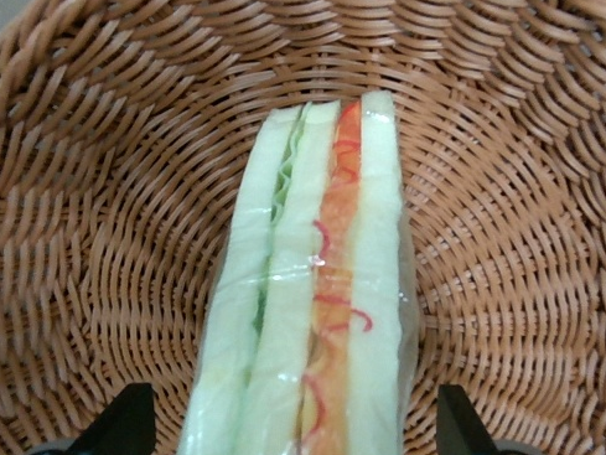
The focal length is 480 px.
Q1. Work out how far the point at x=103, y=128 is from the camera's viewpoint. I need it in cm. A rough figure will do.
A1. 19 centimeters

Q2. Depth reading at the point at x=81, y=132 in cm? A rough figure will do.
A2. 19 centimeters

Q3. I'd like to know how much farther the point at x=441, y=268 is than the point at x=286, y=267 from where the camera is. I need it in cm. A rough figure will do.
A3. 6 centimeters

